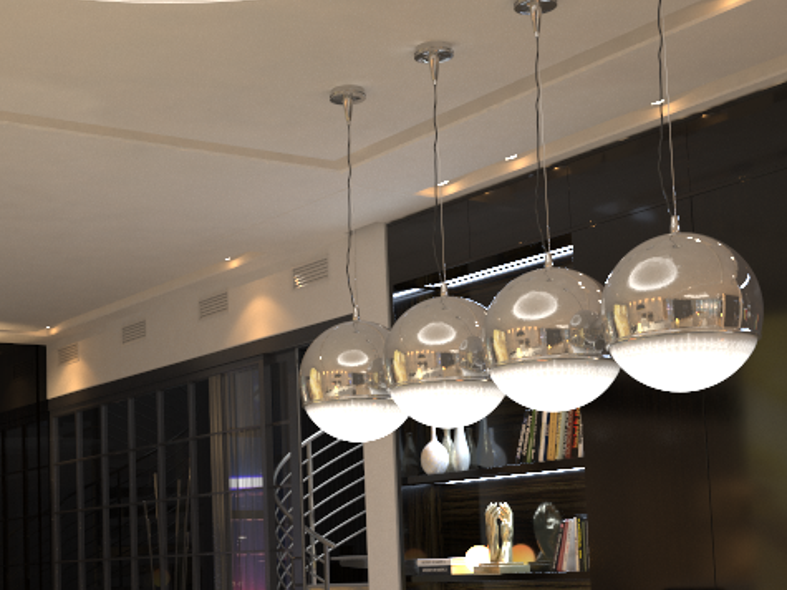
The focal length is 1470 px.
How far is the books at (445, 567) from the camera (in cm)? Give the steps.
Opposite edges: (416, 568), (473, 568)
True span ≈ 26.6 cm
Span in pixels = 473 − 416 = 57 px
Distance = focal length × true span ÷ span in pixels = 1470 × 26.6 ÷ 57 = 686.0 cm
